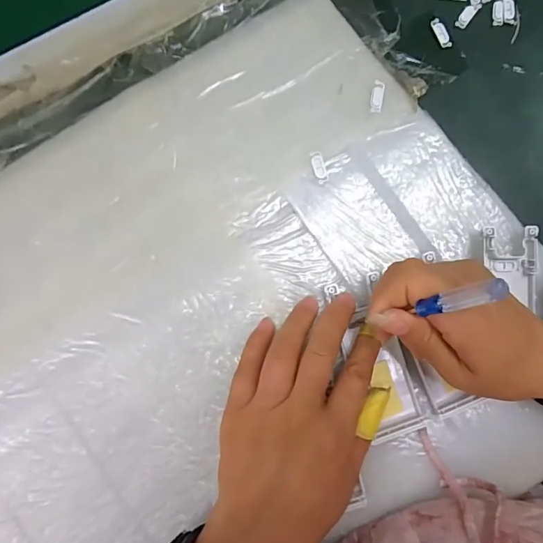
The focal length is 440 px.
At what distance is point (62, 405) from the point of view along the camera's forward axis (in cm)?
31.5

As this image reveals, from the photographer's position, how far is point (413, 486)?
27.8 centimetres

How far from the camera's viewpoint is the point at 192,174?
310 millimetres

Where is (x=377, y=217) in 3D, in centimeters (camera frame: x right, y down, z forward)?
(7.6, -3.8, 29.7)

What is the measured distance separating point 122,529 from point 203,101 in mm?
285

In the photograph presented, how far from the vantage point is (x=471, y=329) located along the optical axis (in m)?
0.213

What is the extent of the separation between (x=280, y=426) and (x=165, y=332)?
10.7 centimetres

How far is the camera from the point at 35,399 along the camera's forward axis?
12.47 inches

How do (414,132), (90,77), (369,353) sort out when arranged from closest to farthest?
(369,353) < (414,132) < (90,77)

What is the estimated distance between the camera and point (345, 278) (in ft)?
0.966

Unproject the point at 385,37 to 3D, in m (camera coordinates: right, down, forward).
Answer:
(0.087, -0.178, 0.314)

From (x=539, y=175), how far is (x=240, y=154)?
0.725 feet

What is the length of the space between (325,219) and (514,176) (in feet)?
0.486

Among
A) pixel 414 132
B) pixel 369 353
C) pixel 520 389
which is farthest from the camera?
pixel 414 132

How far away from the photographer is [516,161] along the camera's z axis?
0.981 ft

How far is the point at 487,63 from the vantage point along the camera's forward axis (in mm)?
308

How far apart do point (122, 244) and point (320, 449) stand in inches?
7.39

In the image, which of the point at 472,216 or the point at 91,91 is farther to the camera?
the point at 91,91

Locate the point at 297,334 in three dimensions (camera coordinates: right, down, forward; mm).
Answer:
(18, 38, 268)

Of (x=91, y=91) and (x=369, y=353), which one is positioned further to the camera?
(x=91, y=91)

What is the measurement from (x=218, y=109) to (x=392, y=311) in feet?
0.619

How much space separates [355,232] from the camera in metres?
0.298
